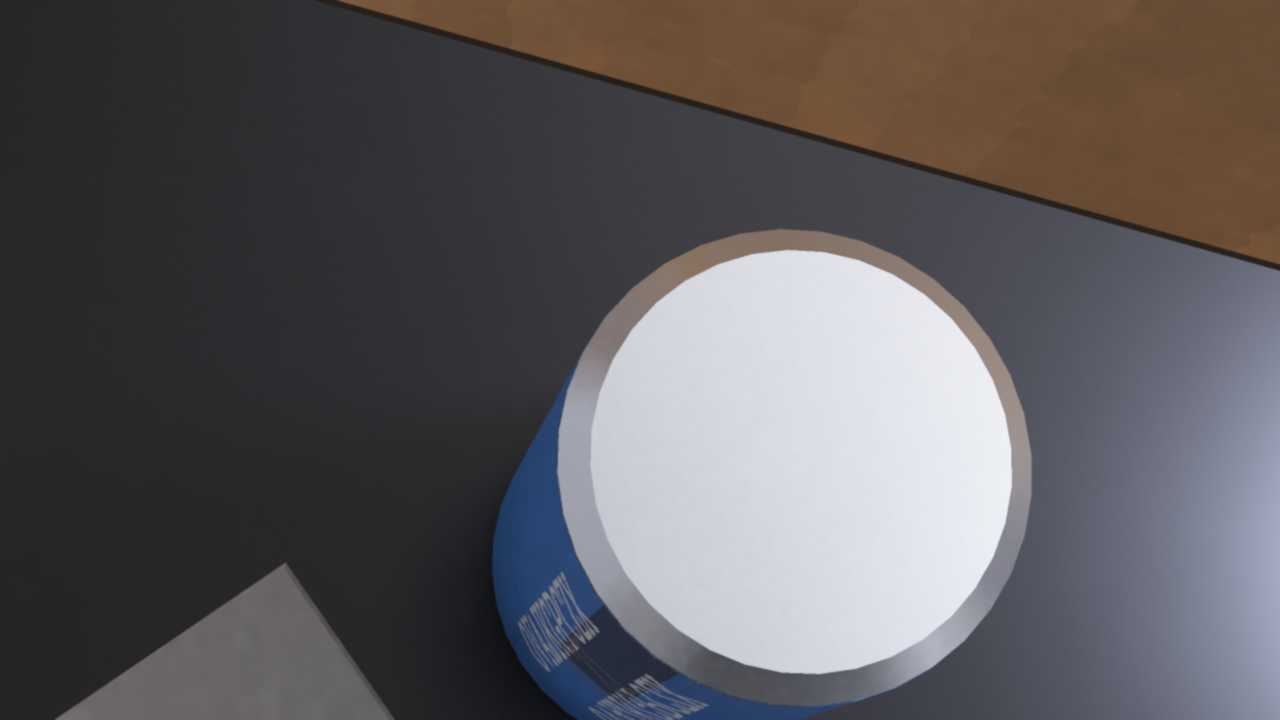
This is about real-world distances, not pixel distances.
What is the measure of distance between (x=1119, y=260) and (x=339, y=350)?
5.88 inches

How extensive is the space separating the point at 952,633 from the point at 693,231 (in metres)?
0.15

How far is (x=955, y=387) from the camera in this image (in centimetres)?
34.6

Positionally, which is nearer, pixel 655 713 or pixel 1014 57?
pixel 655 713

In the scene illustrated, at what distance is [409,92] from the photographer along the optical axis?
47.1cm

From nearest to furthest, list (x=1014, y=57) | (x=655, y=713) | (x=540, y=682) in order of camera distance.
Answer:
(x=655, y=713), (x=540, y=682), (x=1014, y=57)

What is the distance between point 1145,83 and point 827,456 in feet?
2.49

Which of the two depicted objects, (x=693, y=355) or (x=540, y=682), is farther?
(x=540, y=682)

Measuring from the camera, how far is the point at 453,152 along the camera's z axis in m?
0.47

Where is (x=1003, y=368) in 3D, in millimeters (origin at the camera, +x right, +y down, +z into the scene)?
(51, 1, 351)

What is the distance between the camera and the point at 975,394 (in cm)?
34.7

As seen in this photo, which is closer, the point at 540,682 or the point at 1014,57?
the point at 540,682

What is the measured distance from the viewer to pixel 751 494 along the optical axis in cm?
34.0

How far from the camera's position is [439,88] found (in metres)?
0.47

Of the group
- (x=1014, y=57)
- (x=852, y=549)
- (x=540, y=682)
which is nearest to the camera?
(x=852, y=549)

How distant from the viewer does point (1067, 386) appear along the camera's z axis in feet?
1.56

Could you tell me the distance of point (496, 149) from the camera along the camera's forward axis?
471 millimetres

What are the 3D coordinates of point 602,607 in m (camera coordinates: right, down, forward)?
(-0.005, 0.033, 0.341)

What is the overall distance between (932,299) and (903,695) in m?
0.13

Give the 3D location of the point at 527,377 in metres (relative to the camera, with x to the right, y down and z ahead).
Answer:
(-0.021, 0.003, 0.464)

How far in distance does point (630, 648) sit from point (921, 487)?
4.5cm

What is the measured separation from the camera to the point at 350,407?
45.8 cm

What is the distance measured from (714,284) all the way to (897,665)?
0.06 meters
